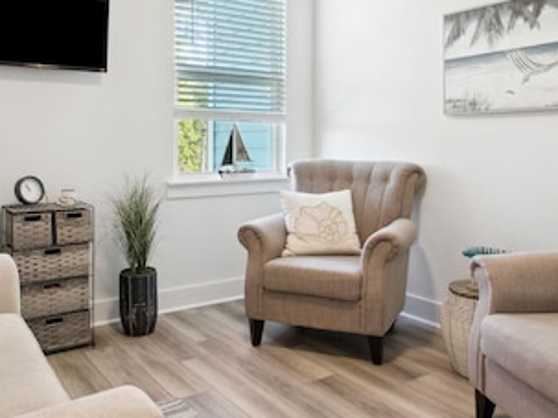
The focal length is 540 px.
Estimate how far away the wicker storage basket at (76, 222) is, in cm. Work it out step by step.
Opposite edges: (53, 227), (94, 227)
True size ≈ 22.2 cm
Size in pixels = 94 - 53 = 41 px
Depth = focal length * true size / size in pixels = 540 * 22.2 / 41 = 292.4 cm
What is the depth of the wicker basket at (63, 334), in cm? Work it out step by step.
Opposite edges: (27, 324), (91, 313)
True size ≈ 34.9 cm
Size in pixels = sqrt((91 - 27)^2 + (324 - 313)^2) = 65 px
Depth = focal length * true size / size in pixels = 540 * 34.9 / 65 = 289.9 cm
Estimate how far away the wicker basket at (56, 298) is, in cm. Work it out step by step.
Opposite edges: (20, 304), (91, 292)
True size ≈ 38.0 cm
Size in pixels = sqrt((91 - 20)^2 + (304 - 292)^2) = 72 px
Depth = focal length * true size / size in pixels = 540 * 38.0 / 72 = 285.0 cm
